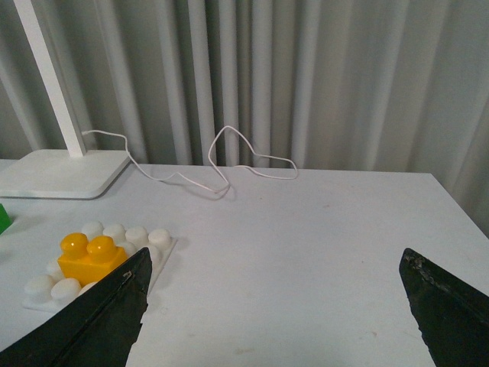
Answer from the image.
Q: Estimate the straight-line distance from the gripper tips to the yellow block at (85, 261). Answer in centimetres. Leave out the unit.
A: 27.5
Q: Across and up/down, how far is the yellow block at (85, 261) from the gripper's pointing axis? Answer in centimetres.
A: left 17.1 / down 15.1
